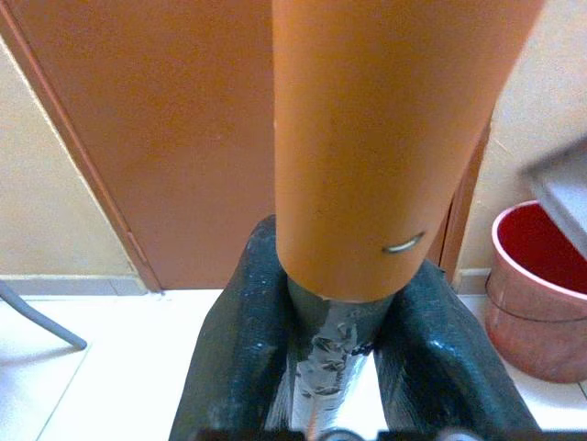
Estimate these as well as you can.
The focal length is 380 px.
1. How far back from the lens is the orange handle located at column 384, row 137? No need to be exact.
5 centimetres.
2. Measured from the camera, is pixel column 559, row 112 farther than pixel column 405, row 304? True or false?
True.
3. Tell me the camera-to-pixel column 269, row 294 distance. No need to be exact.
7 centimetres.
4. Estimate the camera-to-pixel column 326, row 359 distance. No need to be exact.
8 centimetres.
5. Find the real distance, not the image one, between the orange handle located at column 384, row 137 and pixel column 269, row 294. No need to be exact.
3 centimetres.
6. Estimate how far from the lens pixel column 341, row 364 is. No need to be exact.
8 centimetres.
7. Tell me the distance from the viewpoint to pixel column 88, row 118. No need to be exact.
77 centimetres.
